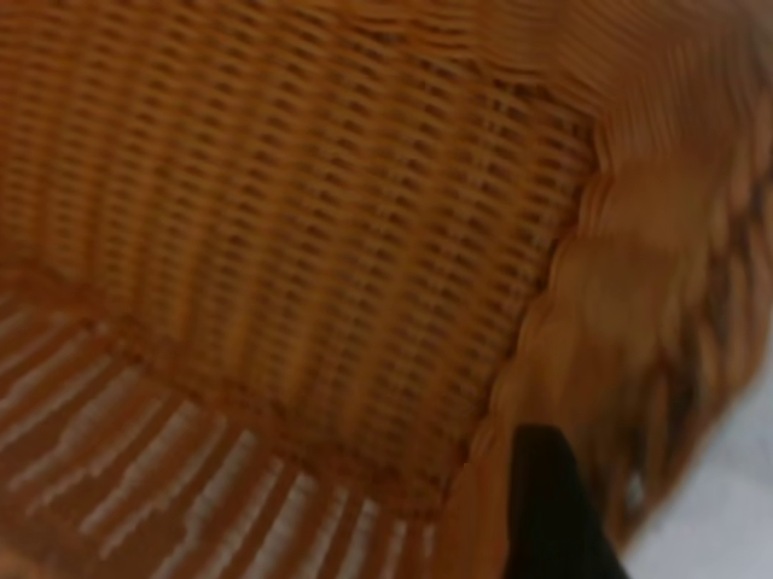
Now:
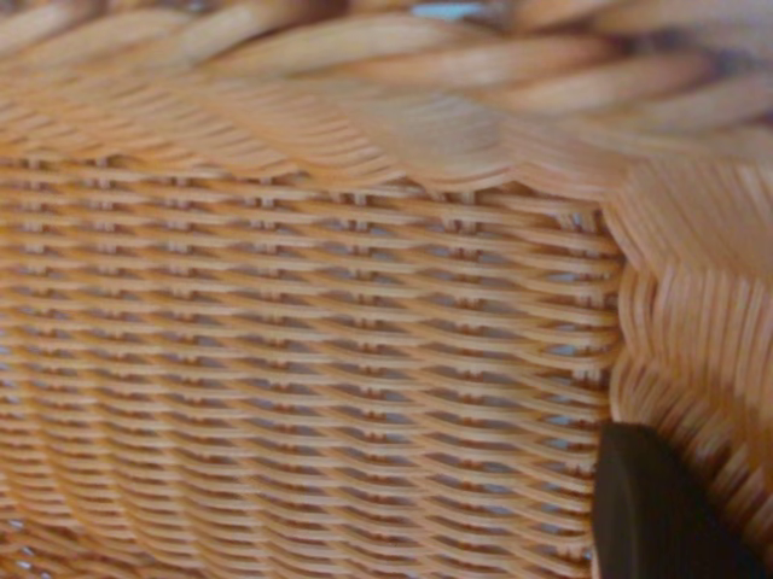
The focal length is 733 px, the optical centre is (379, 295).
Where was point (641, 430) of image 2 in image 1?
on the gripper
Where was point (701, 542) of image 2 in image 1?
on the gripper
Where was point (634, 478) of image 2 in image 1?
on the gripper
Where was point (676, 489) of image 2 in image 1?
on the gripper
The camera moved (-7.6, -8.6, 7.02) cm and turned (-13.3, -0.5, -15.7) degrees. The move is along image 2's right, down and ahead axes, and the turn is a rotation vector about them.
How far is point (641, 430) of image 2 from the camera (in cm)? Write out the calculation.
In image 1: it moves with the camera, so can't triangulate
Estimated depth ≈ 12.1 cm
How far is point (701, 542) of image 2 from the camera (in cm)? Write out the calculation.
In image 1: it moves with the camera, so can't triangulate
Estimated depth ≈ 8.9 cm
